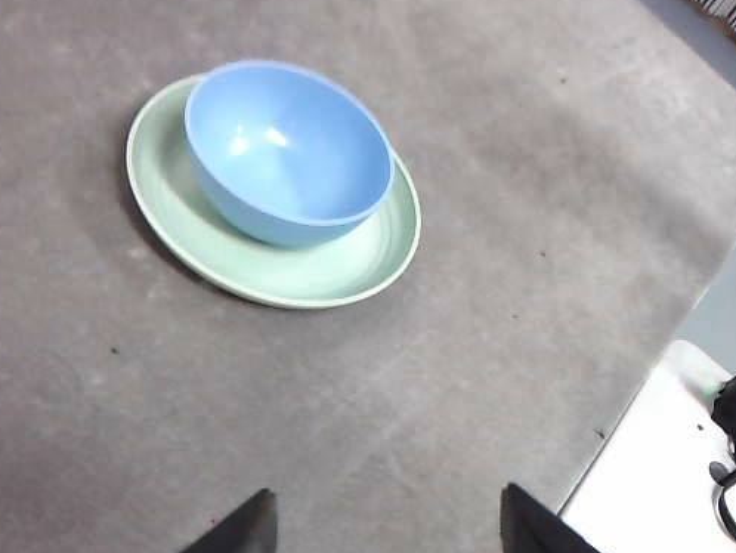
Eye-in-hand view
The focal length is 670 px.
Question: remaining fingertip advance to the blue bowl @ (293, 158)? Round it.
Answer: That'd be 40 centimeters.

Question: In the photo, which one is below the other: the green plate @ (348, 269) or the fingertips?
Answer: In the photo, the fingertips are below the green plate @ (348, 269).

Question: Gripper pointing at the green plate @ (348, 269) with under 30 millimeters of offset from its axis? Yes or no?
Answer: No

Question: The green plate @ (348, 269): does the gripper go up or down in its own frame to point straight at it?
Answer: It's down in the gripper's frame.

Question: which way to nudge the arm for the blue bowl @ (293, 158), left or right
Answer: Left.

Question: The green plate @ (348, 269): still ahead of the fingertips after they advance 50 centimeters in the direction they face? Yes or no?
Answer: No

